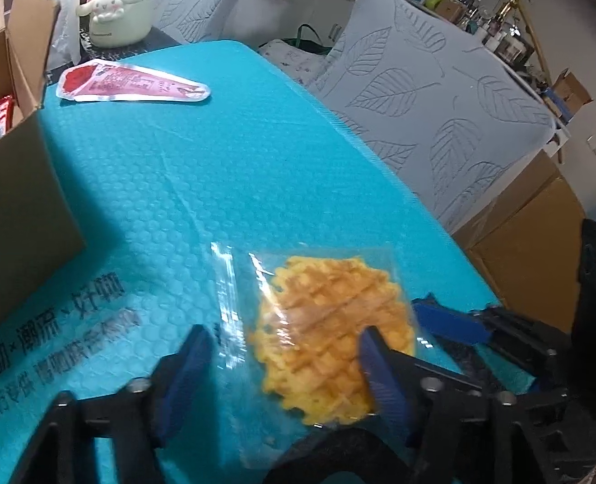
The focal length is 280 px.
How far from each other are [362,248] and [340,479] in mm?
141

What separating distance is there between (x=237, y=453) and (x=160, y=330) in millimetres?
68

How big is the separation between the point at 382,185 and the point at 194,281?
6.48 inches

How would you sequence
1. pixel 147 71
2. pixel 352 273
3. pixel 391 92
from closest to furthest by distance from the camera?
pixel 352 273 < pixel 147 71 < pixel 391 92

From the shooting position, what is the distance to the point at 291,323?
115 mm

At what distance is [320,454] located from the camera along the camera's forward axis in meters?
0.106

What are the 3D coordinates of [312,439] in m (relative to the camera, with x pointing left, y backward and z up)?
(-0.009, -0.109, -0.095)

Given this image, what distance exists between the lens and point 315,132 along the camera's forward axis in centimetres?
22.7

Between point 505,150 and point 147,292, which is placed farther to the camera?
point 505,150

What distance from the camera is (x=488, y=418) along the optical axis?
0.178 ft

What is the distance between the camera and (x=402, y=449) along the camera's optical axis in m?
0.118

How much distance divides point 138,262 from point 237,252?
2.13 inches

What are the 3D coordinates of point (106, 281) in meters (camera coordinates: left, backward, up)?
(0.096, -0.114, -0.019)

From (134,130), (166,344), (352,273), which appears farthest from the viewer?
(134,130)

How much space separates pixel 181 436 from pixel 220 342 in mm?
49

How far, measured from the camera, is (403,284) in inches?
7.03

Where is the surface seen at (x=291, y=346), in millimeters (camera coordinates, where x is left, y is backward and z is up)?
(3, -109, -44)

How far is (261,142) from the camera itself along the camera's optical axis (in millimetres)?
201

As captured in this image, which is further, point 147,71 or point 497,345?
point 147,71

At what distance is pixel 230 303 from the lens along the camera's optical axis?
131mm

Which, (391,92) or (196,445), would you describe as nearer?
(196,445)

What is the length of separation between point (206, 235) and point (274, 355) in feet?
0.250

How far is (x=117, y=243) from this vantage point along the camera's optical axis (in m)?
0.126
